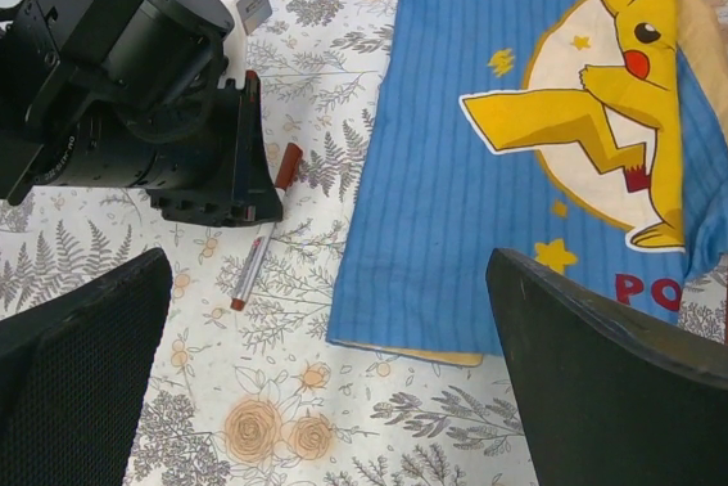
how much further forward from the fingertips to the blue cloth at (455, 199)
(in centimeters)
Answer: About 17.4 centimeters
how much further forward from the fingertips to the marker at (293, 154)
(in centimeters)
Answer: About 23.0 centimeters
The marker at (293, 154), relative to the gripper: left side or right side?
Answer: Left
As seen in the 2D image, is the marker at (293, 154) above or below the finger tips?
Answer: Above
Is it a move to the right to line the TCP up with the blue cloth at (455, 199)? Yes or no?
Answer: Yes
